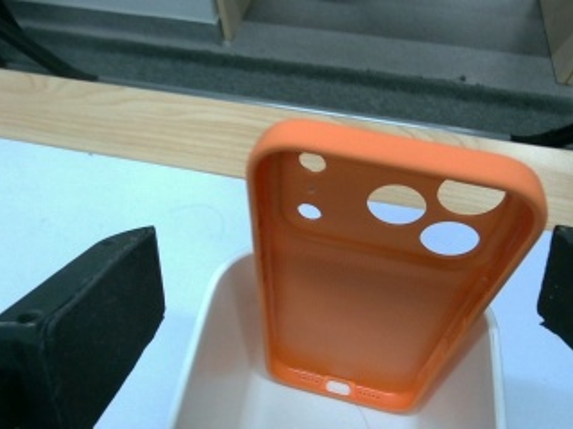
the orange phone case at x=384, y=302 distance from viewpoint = 0.14 m
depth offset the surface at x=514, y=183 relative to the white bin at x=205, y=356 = -0.05 m
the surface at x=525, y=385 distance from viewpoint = 0.19 m
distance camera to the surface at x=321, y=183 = 0.11 m
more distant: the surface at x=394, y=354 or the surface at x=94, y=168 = the surface at x=94, y=168
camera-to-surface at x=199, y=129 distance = 0.34 m
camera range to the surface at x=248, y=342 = 0.18 m
